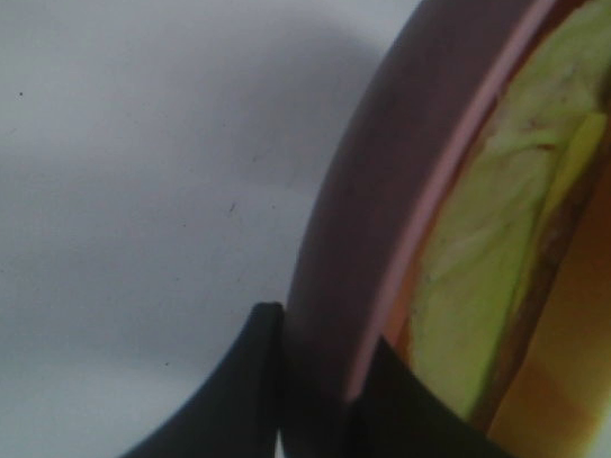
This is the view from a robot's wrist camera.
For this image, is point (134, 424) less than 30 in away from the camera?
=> Yes
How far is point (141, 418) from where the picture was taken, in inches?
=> 12.5 in
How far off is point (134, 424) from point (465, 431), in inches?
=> 11.0 in
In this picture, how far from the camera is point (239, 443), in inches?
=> 2.8 in
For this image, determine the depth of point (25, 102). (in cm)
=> 22.5 cm
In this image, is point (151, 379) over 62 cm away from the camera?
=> No
